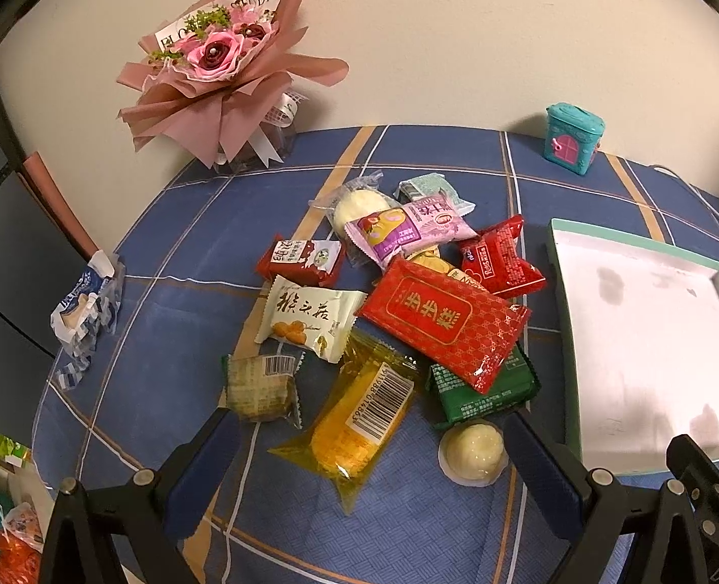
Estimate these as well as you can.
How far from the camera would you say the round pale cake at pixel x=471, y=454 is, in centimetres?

Around 14.8 centimetres.

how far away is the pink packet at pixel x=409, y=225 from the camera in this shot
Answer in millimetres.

The camera is 250 millimetres from the pink packet at pixel x=409, y=225.

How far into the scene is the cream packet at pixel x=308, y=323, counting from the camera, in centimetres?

About 24.3 centimetres.

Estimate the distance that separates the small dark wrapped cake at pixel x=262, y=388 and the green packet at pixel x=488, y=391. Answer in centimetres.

It comes to 15.7 centimetres.

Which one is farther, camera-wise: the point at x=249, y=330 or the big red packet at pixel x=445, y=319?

Looks like the point at x=249, y=330.

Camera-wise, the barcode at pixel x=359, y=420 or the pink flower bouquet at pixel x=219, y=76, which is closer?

The closer one is the barcode.

